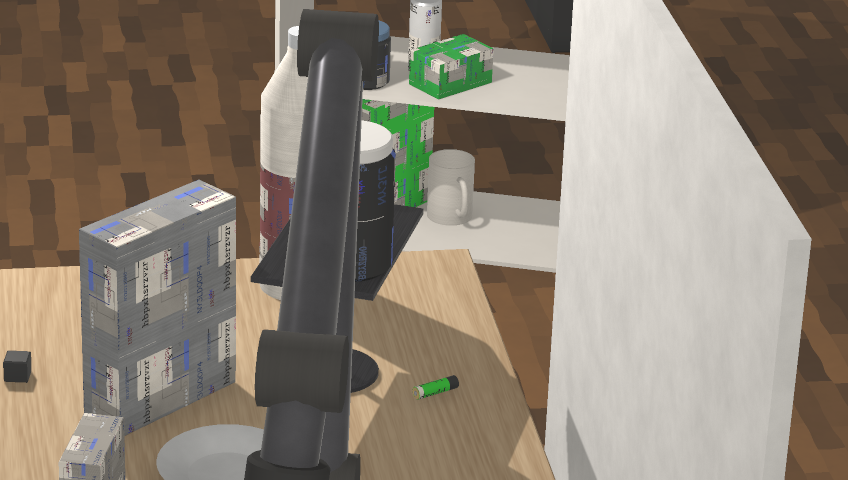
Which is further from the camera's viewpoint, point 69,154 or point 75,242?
point 69,154

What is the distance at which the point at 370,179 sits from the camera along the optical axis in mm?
2666

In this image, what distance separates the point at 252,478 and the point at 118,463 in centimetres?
43.5

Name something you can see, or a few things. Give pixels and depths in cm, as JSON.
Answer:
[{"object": "block", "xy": [17, 366], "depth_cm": 282.4}, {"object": "box", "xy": [159, 304], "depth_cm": 271.7}]

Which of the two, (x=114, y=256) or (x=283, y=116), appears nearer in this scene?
(x=114, y=256)

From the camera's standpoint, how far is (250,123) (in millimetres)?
5033

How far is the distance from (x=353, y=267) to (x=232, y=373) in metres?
0.486

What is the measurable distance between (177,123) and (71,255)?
1.835 ft

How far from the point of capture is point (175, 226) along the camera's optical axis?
2695mm

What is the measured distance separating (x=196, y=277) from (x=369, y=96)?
1.742m

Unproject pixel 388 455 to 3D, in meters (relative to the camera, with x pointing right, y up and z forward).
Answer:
(-0.036, -0.219, 2.730)

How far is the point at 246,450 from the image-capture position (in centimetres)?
271.7

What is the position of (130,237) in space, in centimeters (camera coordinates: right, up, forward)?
(-29.1, 0.2, 266.0)

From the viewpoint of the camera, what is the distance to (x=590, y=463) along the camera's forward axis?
3047 millimetres

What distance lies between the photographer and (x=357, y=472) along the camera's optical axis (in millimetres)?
2468

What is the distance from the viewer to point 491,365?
2.901m

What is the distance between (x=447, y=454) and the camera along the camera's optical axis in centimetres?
273.6
